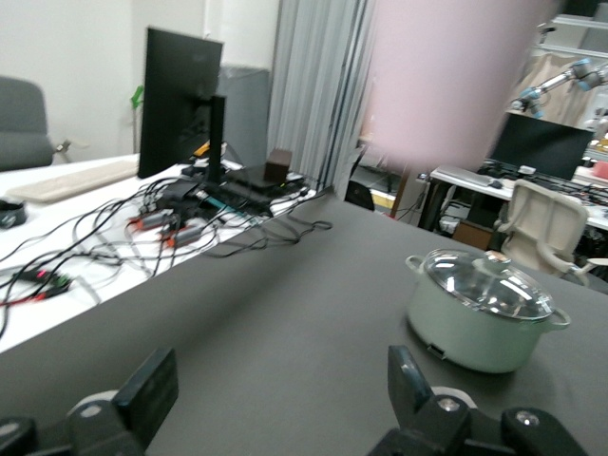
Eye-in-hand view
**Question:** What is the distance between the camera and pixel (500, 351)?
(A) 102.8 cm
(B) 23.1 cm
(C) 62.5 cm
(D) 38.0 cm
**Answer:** (C) 62.5 cm

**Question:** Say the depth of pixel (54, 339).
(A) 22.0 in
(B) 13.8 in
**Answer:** (A) 22.0 in

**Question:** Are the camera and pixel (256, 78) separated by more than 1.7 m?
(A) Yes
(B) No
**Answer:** (A) Yes

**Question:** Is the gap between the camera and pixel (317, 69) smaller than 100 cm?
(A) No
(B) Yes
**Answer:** (A) No

